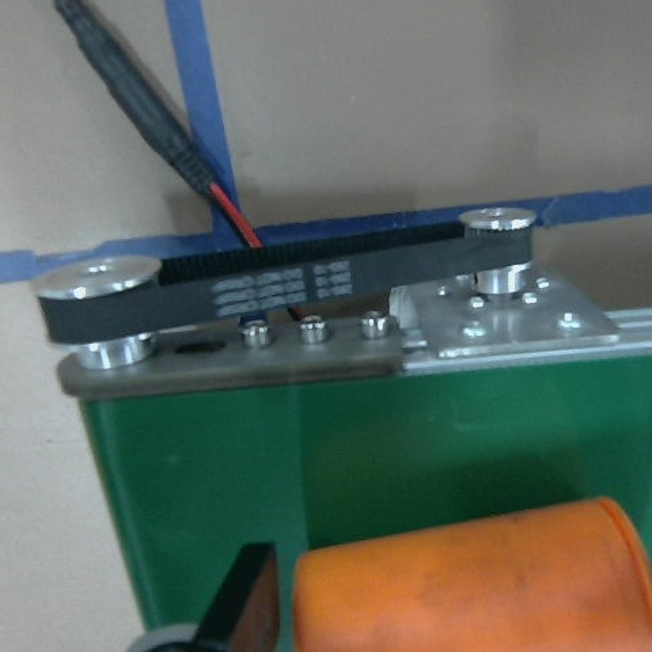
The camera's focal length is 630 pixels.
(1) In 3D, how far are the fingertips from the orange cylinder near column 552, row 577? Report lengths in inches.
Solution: I estimate 1.0 inches.
